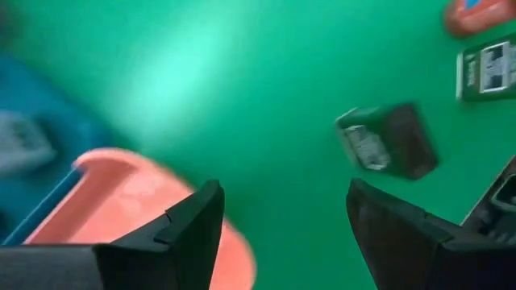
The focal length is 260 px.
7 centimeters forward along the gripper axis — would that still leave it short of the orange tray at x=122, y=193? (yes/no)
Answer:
yes
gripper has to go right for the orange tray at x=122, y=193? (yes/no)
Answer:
no
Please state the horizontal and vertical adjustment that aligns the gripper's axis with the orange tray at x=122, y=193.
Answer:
13.9 centimeters to the left, 6.7 centimeters down
